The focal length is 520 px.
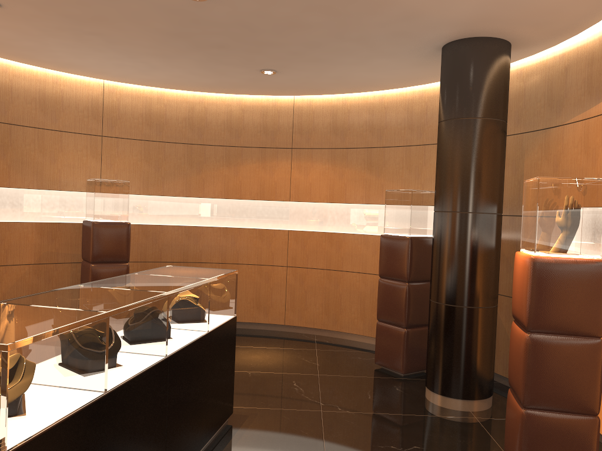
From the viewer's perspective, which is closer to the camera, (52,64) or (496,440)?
(496,440)

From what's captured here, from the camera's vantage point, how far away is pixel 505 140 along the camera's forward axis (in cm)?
470

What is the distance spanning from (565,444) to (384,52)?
3678 millimetres

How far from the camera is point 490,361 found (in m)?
4.69

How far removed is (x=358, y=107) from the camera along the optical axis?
696 cm

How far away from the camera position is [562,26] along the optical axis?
13.9 ft

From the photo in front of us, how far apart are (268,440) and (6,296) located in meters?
4.04

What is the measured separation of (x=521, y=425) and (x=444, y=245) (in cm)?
178

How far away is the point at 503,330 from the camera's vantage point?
5.40 meters

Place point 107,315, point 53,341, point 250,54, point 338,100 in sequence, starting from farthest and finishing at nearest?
1. point 338,100
2. point 250,54
3. point 107,315
4. point 53,341

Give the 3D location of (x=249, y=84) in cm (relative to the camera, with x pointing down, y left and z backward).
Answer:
(-180, 65, -664)

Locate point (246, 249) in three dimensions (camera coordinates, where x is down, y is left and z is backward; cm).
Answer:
(35, 77, -742)

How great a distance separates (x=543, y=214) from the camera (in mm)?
3288

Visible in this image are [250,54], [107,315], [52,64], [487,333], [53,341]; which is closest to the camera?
[53,341]

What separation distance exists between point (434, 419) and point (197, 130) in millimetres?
4897

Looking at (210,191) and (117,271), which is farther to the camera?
(210,191)

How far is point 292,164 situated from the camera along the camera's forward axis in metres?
7.31

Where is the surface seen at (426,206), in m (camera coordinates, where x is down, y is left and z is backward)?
(-0.21, -1.36, -5.64)

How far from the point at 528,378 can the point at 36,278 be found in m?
5.65

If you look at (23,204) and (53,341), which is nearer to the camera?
(53,341)

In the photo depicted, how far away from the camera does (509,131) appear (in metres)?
5.40

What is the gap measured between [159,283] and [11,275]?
3.86 meters

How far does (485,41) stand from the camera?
4.55 metres
